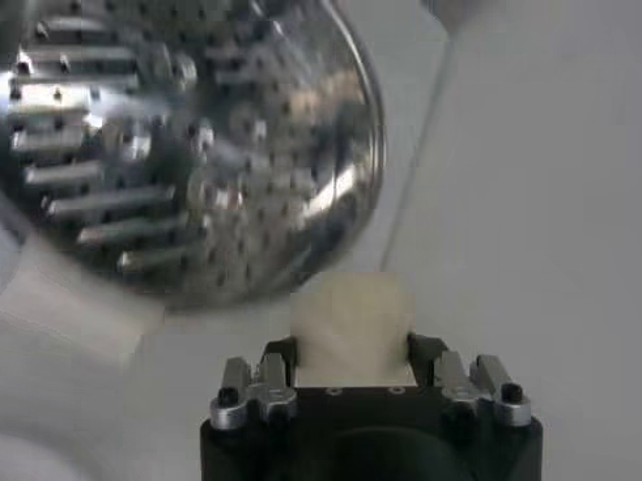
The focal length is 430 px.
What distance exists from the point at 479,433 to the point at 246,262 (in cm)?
26.0

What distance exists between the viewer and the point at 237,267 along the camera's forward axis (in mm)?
364

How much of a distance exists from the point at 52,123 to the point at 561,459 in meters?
0.454

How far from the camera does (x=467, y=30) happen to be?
77.6cm

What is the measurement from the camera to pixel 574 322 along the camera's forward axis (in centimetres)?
37.0

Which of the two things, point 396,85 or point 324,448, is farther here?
point 396,85

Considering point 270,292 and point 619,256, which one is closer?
point 270,292

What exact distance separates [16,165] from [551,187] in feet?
1.590

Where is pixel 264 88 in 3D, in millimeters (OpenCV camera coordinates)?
(-52, -140, 402)

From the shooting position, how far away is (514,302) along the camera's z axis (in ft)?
1.402

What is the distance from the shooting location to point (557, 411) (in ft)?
1.127

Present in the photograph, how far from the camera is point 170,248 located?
1.110ft

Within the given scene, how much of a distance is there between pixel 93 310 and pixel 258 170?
18.1 centimetres

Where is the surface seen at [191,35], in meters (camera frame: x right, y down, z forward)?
(-0.111, -0.176, 0.376)

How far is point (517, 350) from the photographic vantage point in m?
0.398

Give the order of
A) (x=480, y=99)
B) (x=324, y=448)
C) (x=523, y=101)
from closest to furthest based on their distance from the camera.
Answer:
(x=324, y=448), (x=523, y=101), (x=480, y=99)

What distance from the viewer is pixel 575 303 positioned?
37.6 centimetres

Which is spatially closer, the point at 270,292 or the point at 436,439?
the point at 436,439

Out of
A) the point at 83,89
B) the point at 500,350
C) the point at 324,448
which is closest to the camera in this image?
the point at 324,448

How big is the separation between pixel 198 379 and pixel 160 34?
34.0 cm

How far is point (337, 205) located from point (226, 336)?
219 millimetres

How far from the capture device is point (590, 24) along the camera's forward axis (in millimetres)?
531

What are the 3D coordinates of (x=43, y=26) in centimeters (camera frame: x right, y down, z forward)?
(-19.8, -15.3, 31.5)
